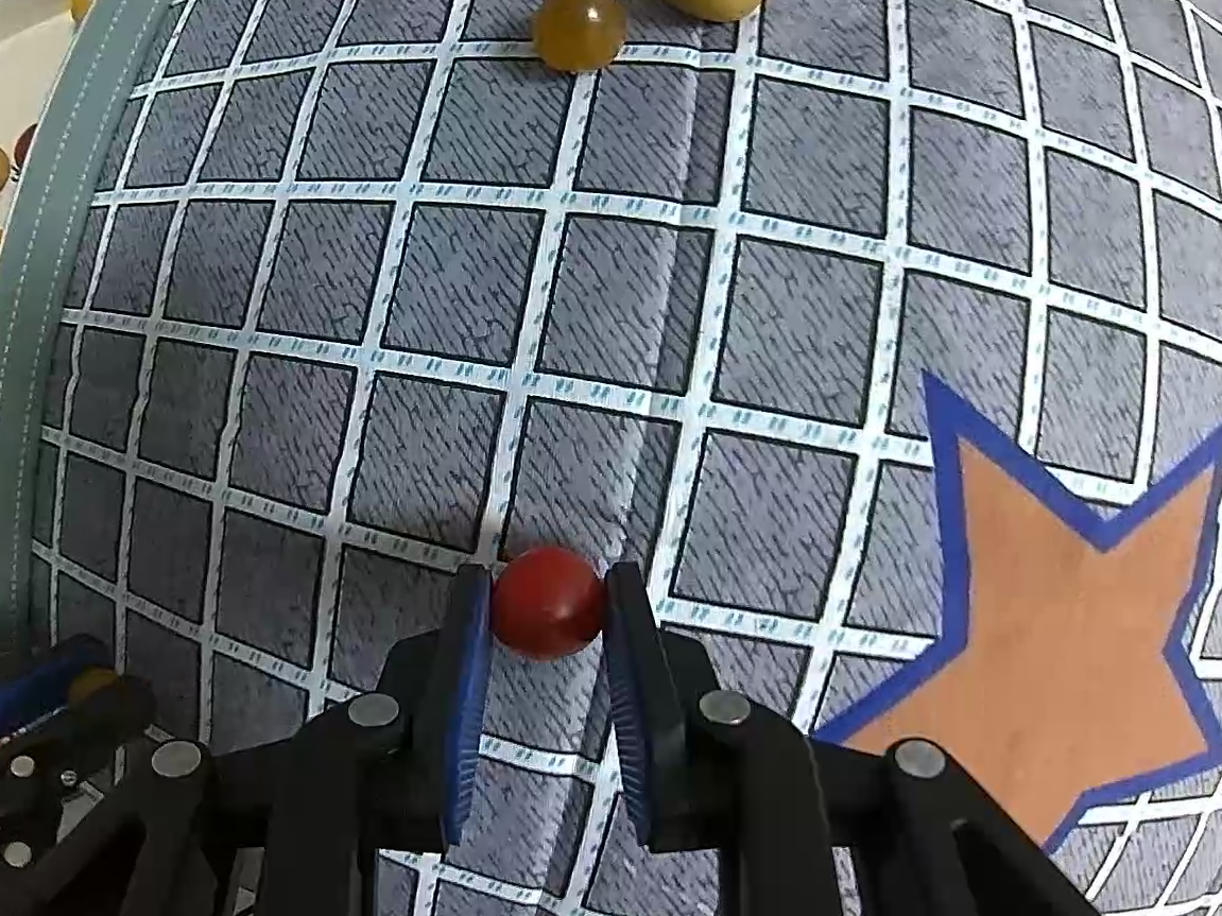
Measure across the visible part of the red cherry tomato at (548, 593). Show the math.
True span ≈ 2.0 cm
Edges: (548, 547), (548, 658)
Span in pixels = 658 - 547 = 111 px
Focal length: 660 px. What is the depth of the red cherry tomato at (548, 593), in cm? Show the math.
Depth = focal length × true span / span in pixels = 660 × 2.0 / 111 = 11.9 cm
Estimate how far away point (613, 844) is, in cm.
13.1
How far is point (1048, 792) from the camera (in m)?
0.108
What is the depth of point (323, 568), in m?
0.153
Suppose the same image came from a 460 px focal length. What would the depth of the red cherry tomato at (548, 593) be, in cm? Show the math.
Depth = focal length × true span / span in pixels = 460 × 2.0 / 111 = 8.3 cm
